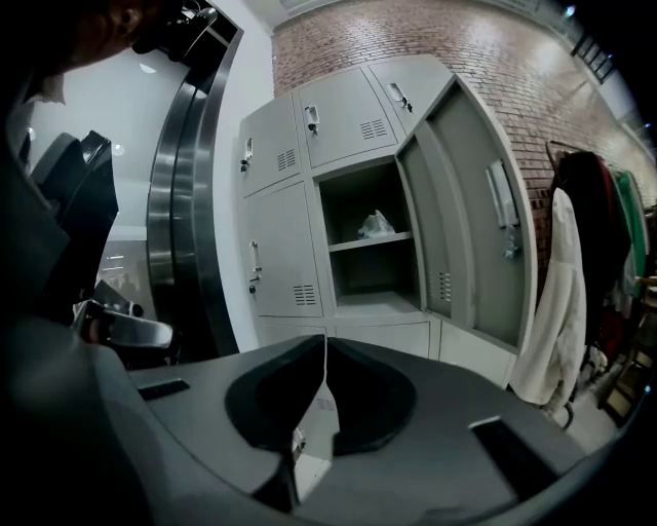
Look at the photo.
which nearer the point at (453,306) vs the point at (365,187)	point at (453,306)
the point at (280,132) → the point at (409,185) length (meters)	0.49
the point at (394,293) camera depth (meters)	0.58
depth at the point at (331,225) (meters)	0.64
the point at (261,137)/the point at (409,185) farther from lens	point at (261,137)
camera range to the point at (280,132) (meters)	0.47
